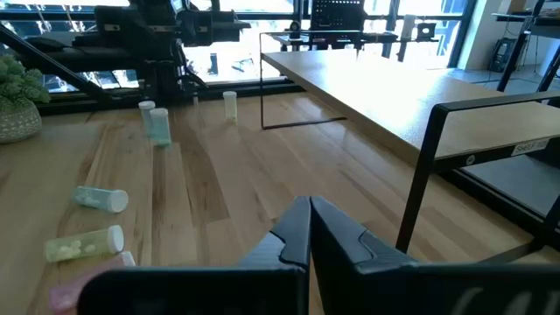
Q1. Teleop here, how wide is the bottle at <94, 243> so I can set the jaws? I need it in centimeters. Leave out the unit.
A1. 2.3

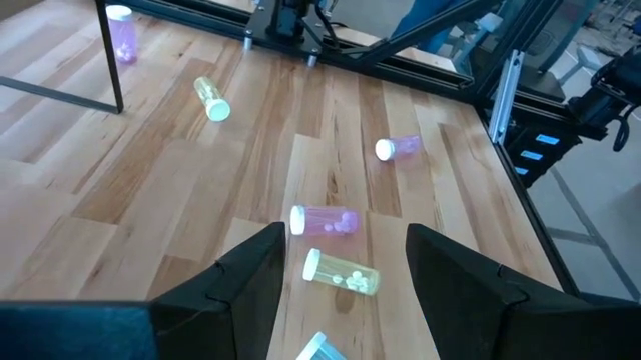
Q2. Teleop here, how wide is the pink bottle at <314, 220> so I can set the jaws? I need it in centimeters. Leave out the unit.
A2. 2.6

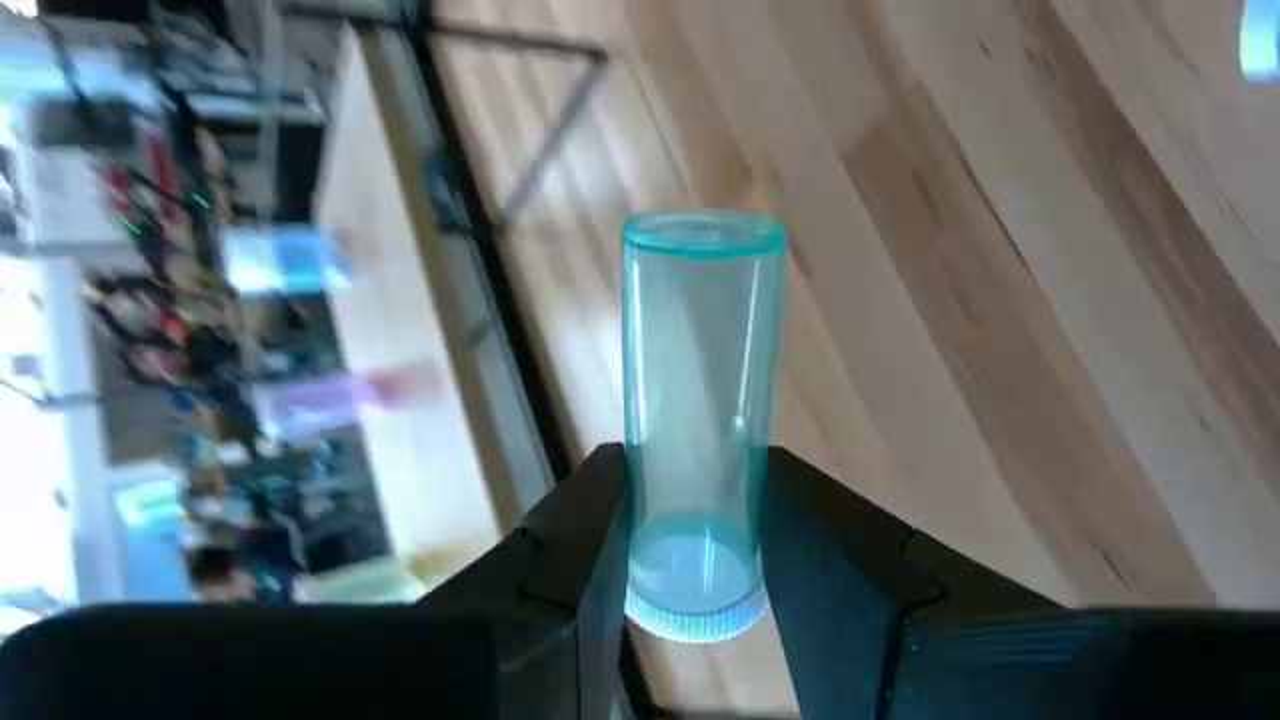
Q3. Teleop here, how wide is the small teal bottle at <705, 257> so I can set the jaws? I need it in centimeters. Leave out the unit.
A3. 2.0

